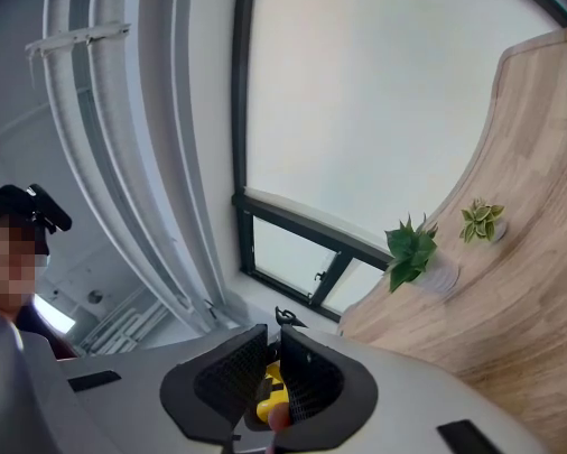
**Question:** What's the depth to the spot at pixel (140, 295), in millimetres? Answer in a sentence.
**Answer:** From the lens, the spot at pixel (140, 295) is about 2030 mm away.

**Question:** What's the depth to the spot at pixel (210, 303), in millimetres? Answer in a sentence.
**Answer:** From the lens, the spot at pixel (210, 303) is about 1994 mm away.

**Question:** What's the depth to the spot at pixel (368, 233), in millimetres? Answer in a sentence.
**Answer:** From the lens, the spot at pixel (368, 233) is about 996 mm away.

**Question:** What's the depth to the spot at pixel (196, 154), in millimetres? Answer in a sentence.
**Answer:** From the lens, the spot at pixel (196, 154) is about 786 mm away.

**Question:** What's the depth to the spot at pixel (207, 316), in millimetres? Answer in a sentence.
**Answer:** From the lens, the spot at pixel (207, 316) is about 1881 mm away.

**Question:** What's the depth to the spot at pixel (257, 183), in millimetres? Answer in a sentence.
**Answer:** From the lens, the spot at pixel (257, 183) is about 1169 mm away.

